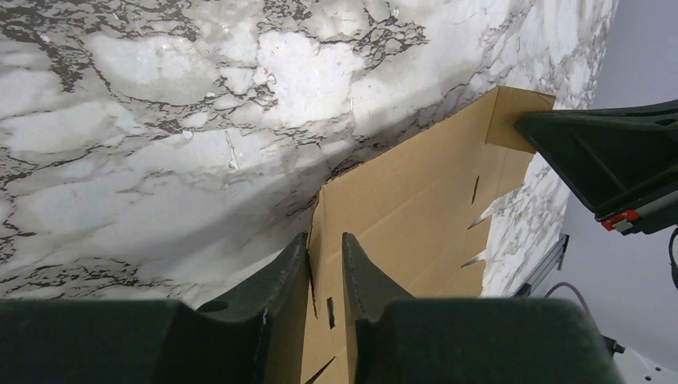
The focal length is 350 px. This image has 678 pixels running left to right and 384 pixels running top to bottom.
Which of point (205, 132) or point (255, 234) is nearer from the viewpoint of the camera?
point (205, 132)

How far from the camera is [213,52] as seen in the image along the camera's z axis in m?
0.130

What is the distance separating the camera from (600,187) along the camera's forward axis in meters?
0.232

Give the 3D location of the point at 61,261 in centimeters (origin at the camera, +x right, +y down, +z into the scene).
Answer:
(-9.2, 2.1, 11.3)

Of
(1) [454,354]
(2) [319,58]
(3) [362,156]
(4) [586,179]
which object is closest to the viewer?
(1) [454,354]

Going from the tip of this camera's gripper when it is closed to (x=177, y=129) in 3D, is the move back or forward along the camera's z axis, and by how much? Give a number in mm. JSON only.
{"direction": "back", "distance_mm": 21}

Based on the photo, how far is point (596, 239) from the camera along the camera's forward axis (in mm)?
709

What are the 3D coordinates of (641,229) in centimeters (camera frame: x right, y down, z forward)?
(18.6, 2.1, 21.3)

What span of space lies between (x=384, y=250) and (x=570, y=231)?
0.688 meters

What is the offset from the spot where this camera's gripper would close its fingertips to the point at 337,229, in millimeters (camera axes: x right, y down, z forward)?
(4, -1, 36)

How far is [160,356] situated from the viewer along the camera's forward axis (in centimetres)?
3.3

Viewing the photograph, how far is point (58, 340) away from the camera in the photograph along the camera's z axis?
0.104 ft

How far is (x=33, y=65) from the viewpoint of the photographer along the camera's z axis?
0.316 ft

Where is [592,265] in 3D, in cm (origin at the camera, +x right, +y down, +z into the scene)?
(53.2, 14.7, 73.1)

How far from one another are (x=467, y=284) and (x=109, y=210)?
0.367 meters

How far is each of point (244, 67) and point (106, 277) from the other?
0.310 ft

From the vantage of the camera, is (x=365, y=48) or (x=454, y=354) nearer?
(x=454, y=354)

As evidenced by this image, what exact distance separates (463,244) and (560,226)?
48.8 cm

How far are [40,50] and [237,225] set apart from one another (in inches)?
3.54

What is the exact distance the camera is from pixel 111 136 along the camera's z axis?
114 millimetres

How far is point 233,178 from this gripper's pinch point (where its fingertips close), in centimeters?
4.8

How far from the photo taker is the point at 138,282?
0.133 m

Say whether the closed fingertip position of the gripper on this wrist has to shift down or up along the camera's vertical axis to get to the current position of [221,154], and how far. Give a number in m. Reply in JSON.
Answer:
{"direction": "up", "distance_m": 0.036}

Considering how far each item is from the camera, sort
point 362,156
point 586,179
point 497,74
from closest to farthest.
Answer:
point 362,156
point 586,179
point 497,74

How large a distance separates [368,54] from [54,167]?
148mm

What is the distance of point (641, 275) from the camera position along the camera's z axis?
2.201 ft

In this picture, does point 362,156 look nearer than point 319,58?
No
